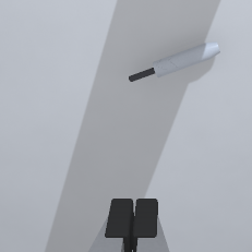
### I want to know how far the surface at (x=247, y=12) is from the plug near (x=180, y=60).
About 1.9 inches

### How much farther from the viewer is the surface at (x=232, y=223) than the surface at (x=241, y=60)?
About 2.8 inches

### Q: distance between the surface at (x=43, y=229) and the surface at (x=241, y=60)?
About 8.4 inches

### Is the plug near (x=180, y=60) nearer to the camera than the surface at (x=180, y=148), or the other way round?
The plug near (x=180, y=60)

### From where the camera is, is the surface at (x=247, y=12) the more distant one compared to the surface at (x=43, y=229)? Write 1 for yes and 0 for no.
0

